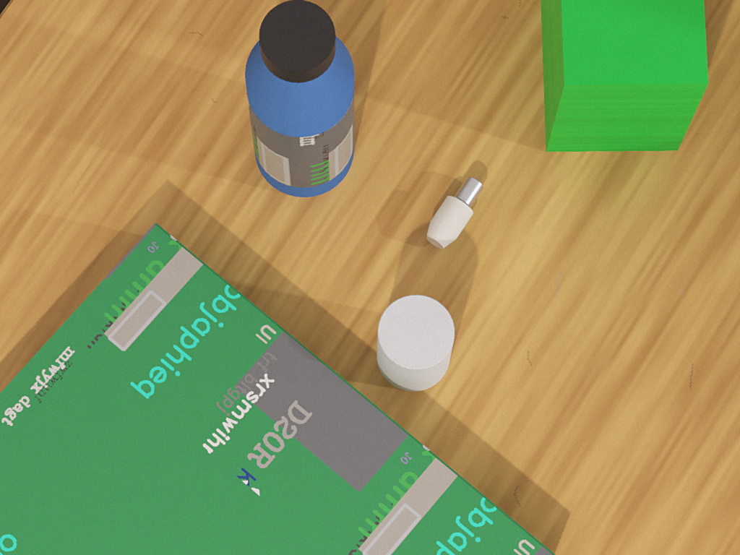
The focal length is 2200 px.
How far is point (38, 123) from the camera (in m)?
1.002
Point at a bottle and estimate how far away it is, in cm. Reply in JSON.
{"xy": [300, 100], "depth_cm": 88.5}
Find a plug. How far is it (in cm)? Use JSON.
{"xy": [454, 214], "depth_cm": 97.8}
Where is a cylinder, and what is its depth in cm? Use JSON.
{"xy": [415, 342], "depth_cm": 93.1}
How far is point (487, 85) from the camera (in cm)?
100.9
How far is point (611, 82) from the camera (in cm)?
91.6
